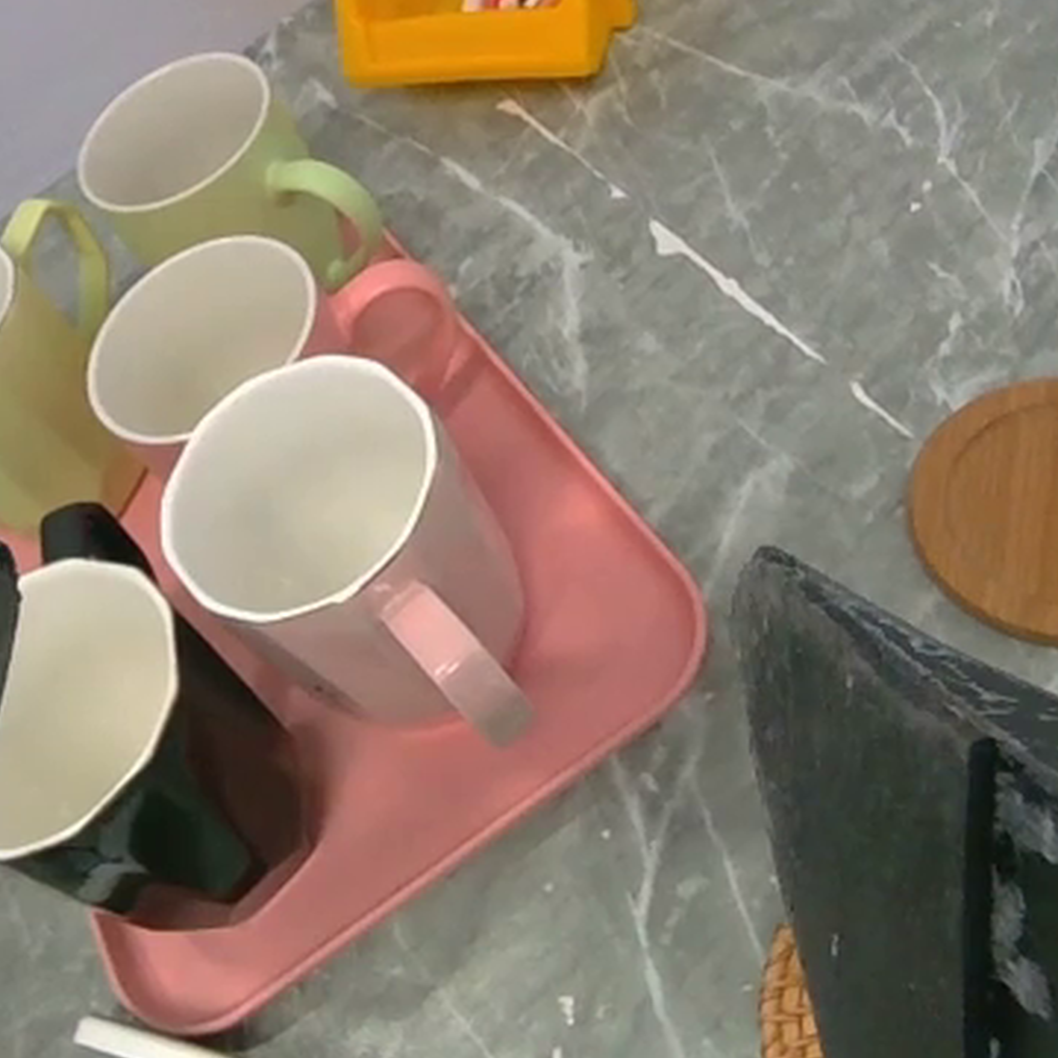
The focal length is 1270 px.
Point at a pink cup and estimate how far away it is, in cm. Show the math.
Location: (224, 315)
Edges: (85, 385), (445, 288)
Apparent size = √((445 − 85)² + (385 − 288)²) = 373 px
True size ≈ 12.1 cm
Depth = focal length × true size / apparent size = 1270 × 12.1 / 373 = 41.2 cm
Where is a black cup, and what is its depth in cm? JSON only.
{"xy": [183, 847], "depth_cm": 33.6}
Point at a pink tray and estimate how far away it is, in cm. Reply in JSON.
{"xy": [424, 789], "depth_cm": 40.2}
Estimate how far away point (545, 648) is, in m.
0.415
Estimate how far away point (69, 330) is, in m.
0.470
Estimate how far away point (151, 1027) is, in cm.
38.4
